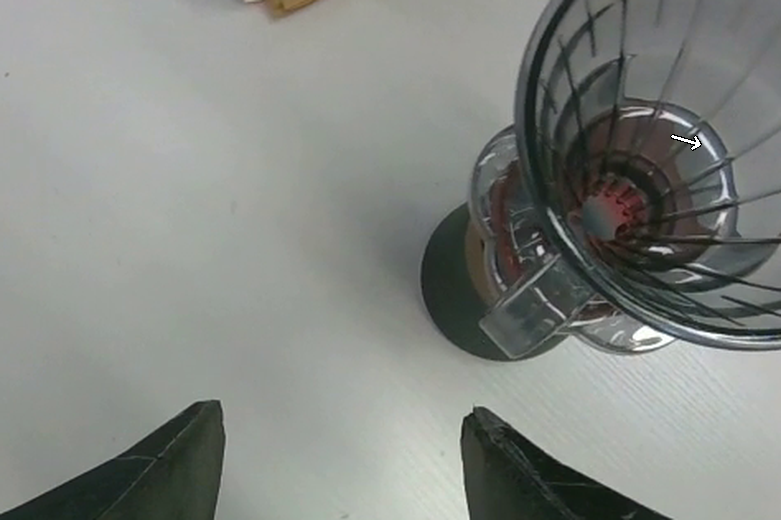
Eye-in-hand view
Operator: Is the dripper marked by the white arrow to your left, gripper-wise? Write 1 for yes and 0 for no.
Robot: 0
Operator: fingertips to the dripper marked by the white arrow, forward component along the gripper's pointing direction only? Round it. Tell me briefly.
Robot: Roughly 9 centimeters.
